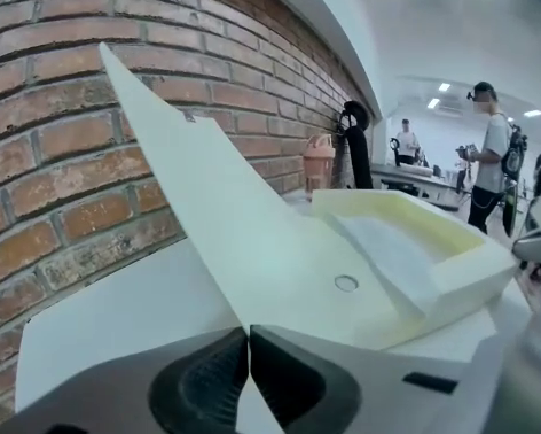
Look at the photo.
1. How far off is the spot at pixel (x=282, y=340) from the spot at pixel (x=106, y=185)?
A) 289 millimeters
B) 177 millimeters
A
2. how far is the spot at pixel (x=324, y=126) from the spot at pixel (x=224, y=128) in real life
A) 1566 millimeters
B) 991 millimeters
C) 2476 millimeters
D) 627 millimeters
D
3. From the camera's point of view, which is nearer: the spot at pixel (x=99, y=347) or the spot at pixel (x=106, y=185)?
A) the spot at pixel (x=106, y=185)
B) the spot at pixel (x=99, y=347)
B
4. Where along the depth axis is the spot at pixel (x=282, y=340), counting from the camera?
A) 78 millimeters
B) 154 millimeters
A
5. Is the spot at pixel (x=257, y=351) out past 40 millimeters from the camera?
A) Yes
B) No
A
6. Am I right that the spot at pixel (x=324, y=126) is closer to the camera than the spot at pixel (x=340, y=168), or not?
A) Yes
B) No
A
